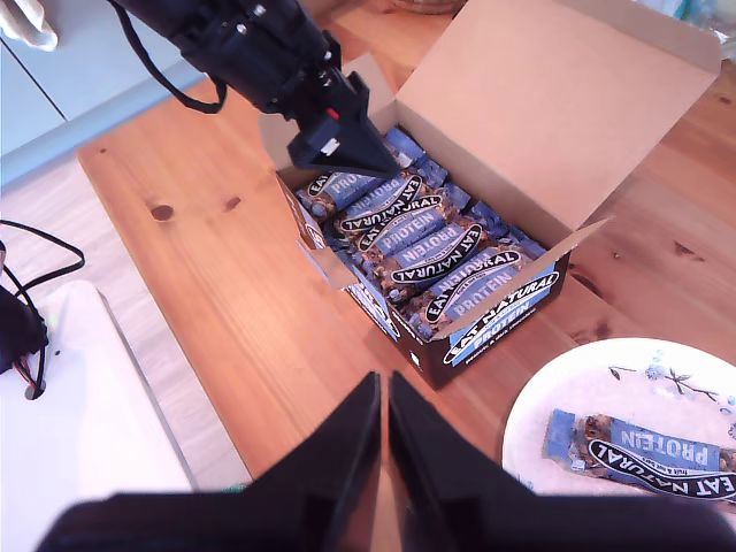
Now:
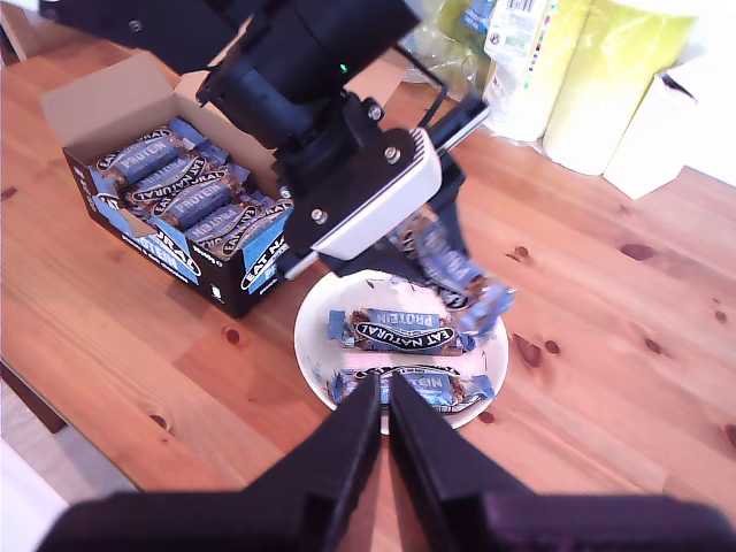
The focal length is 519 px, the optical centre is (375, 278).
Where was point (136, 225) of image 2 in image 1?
[336, 274]
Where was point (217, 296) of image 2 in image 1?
[416, 363]
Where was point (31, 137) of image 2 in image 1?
[258, 139]
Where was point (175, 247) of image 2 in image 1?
[375, 302]
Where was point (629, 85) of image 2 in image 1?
out of view
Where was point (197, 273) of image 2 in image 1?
[396, 333]
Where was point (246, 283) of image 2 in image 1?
[450, 357]
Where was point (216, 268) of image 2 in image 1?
[416, 342]
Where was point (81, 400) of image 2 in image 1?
[268, 460]
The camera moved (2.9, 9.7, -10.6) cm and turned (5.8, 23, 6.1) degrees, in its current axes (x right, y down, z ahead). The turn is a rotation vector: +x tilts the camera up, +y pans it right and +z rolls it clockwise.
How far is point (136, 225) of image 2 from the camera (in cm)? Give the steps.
In image 1: (336, 274)
Lens distortion: small
Without the rotation = (336, 274) rotated by (-5.8, -23, -6.1) degrees = (109, 347)
Shift in y = 347 - 225 = 122 px
Pixels from centre = 347 - 278 = 69 px
Depth = (focal length * move down - pixels from centre * move ahead) / shift = (519 * 9.7 - 69 * (-10.6)) / 122 = (5034.3 - (-731.4)) / 122 = 5765.7 / 122 = 47.3 cm
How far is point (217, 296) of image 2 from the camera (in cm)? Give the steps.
In image 1: (416, 363)
Lens distortion: small
Without the rotation = (416, 363) rotated by (-5.8, -23, -6.1) degrees = (213, 431)
Shift in y = 431 - 296 = 135 px
Pixels from centre = 431 - 278 = 153 px
Depth = (focal length * move down - pixels from centre * move ahead) / shift = (519 * 9.7 - 153 * (-10.6)) / 135 = (5034.3 - (-1621.8)) / 135 = 6656.1 / 135 = 49.3 cm
